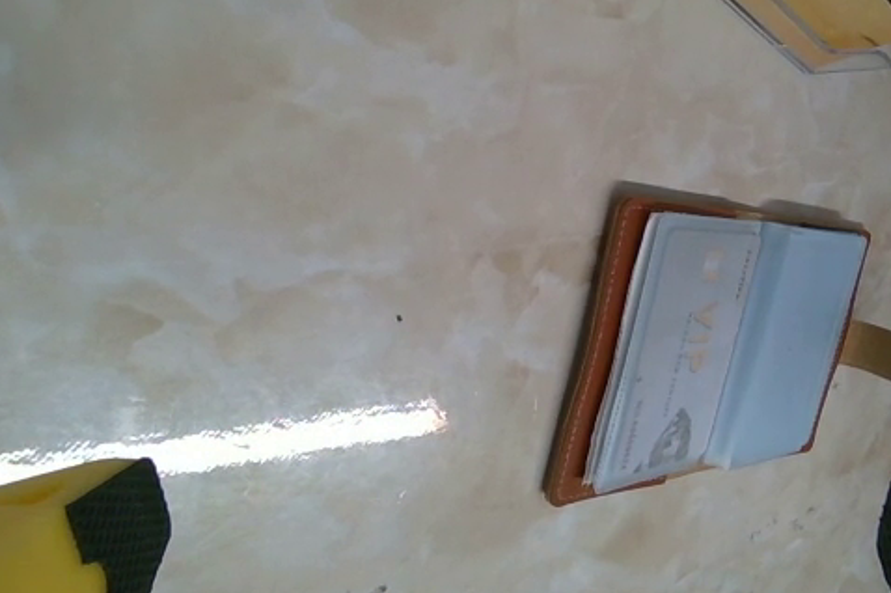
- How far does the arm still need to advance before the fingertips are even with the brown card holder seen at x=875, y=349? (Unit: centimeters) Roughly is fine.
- 20 centimeters.
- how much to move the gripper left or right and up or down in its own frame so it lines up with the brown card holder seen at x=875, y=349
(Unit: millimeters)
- 155 millimeters right; 115 millimeters down.
